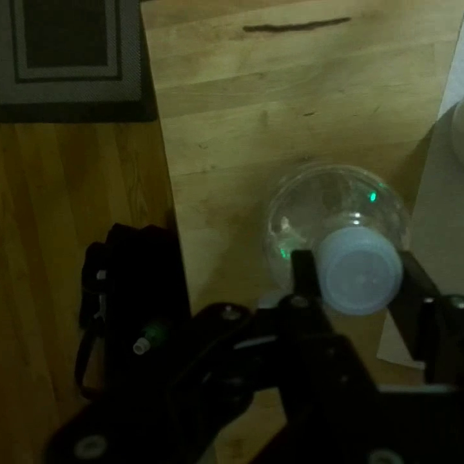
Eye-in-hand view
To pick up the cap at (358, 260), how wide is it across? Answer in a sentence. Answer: The real-world width of the cap at (358, 260) is close to 1.0 inches.
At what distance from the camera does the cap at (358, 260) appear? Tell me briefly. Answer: The camera depth at the cap at (358, 260) is 5.8 inches.
